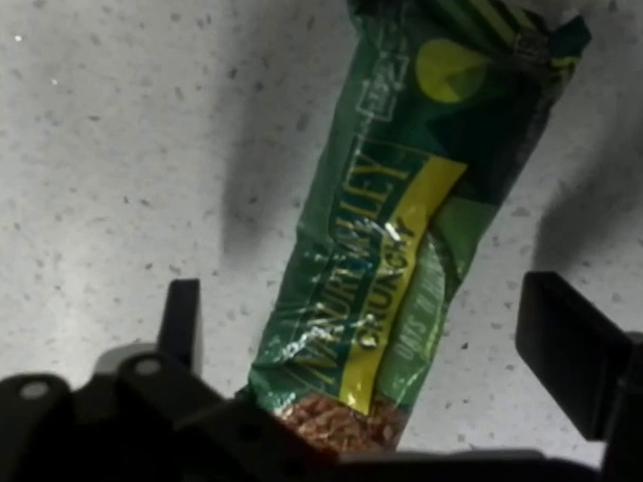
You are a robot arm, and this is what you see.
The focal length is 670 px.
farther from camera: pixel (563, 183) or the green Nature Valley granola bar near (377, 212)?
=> Pixel (563, 183).
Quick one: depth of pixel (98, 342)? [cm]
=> 18.5 cm.
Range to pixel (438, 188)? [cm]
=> 14.4 cm.
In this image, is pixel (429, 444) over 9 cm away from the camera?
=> Yes.
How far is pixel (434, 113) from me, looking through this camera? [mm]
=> 140 mm.
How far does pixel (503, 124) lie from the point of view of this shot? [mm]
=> 142 mm.
